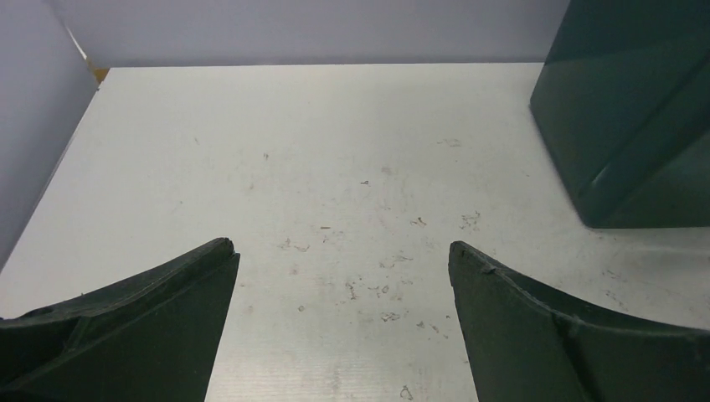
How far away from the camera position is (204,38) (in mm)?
626

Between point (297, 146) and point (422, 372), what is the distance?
13.95 inches

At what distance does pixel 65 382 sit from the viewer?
0.207ft

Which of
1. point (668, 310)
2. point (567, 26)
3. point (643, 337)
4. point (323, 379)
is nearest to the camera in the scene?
point (643, 337)

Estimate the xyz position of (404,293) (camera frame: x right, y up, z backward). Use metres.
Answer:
(0.061, -0.103, -0.424)

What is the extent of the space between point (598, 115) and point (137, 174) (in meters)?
0.612

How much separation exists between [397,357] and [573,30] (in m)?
0.466

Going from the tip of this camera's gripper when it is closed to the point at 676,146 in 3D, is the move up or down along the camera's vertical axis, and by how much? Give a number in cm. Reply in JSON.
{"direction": "up", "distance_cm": 7.3}

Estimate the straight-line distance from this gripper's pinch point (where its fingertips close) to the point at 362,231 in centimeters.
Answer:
32.3

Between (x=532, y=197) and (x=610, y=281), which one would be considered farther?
(x=532, y=197)

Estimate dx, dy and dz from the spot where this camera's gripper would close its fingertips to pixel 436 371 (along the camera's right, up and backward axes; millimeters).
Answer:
(92, -156, -227)

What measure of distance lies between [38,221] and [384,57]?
0.594 metres

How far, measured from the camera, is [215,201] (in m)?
0.495

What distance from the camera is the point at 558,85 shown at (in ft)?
1.665

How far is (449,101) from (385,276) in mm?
343

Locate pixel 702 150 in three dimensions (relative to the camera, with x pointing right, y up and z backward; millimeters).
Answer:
(327, 52, -335)

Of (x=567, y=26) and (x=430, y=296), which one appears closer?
(x=430, y=296)

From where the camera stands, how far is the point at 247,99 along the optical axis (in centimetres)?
61.4

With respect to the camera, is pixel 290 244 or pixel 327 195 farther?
pixel 327 195

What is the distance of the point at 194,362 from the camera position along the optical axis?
4.37 inches

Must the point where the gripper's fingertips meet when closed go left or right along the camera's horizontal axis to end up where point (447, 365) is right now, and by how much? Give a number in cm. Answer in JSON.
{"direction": "right", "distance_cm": 10.5}

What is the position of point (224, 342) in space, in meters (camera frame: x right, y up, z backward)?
(-0.139, -0.149, -0.390)

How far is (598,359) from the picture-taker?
2.22 inches

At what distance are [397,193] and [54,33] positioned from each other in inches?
23.75

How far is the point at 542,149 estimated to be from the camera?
1.830ft

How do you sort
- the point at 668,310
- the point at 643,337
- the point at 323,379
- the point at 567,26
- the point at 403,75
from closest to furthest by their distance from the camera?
the point at 643,337 < the point at 323,379 < the point at 668,310 < the point at 567,26 < the point at 403,75

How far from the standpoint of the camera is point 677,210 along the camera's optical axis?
1.434ft
